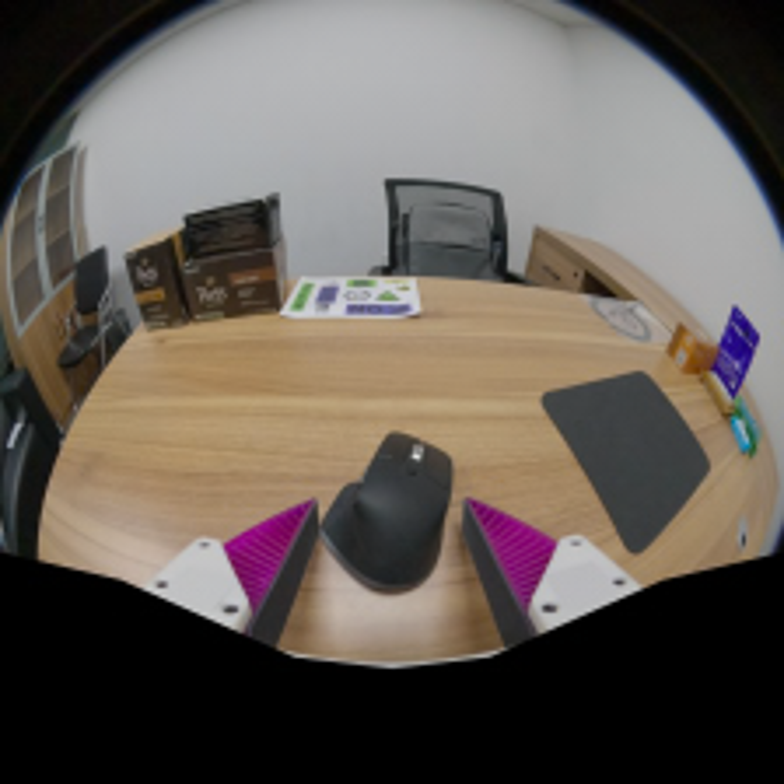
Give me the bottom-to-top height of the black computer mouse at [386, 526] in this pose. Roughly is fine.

4 cm

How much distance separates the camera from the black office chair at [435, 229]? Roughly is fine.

80 cm

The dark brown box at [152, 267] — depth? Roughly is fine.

31 cm

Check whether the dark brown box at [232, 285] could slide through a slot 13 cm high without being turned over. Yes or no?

Yes

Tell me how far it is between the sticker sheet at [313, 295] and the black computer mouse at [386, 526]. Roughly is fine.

38 cm

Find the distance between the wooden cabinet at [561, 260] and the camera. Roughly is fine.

98 cm

